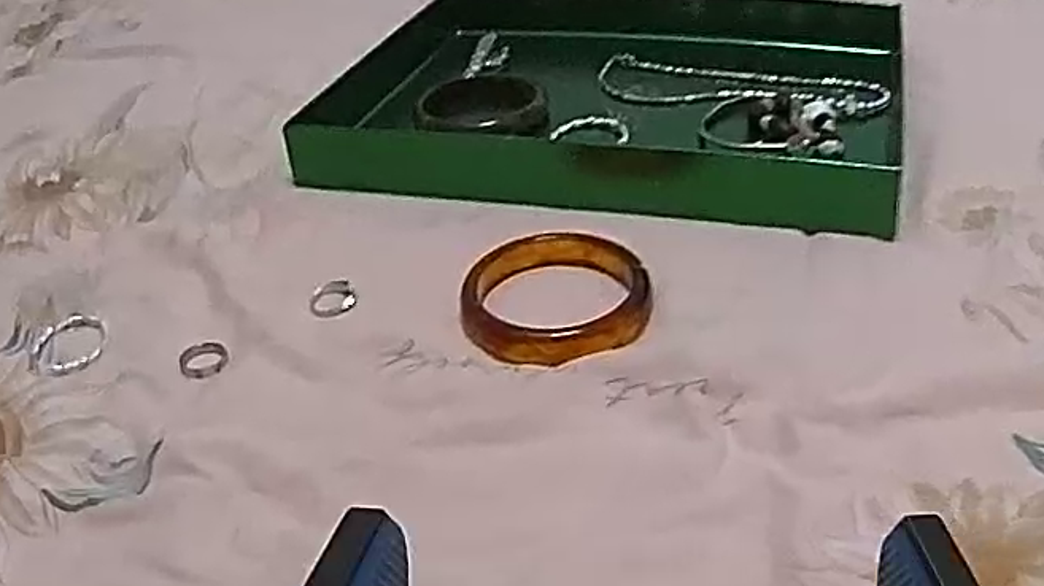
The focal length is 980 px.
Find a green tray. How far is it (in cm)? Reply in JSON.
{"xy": [590, 180], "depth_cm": 44.3}
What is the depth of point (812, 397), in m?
0.339
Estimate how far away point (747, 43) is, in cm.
60.9
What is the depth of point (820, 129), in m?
0.487
